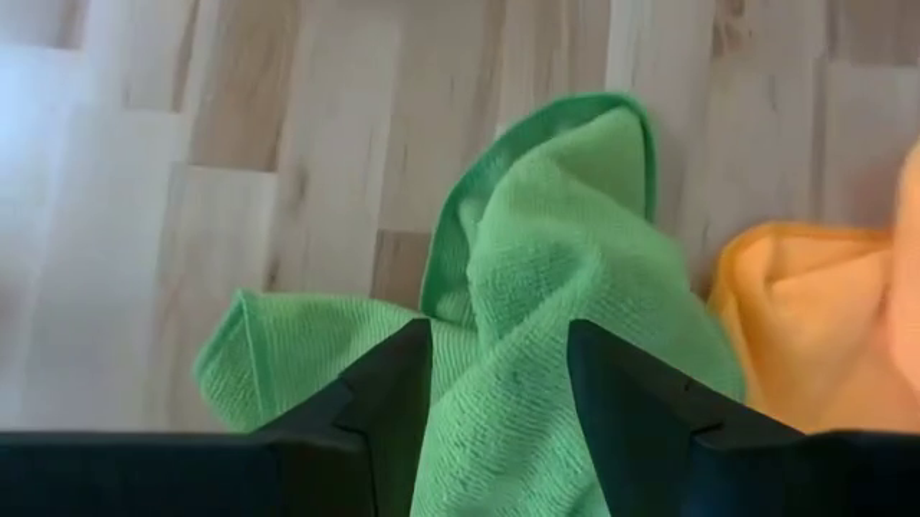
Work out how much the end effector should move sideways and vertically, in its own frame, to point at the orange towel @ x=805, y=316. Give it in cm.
Right 11.9 cm, down 2.3 cm.
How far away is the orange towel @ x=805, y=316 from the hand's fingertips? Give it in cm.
Approximately 13.6 cm.
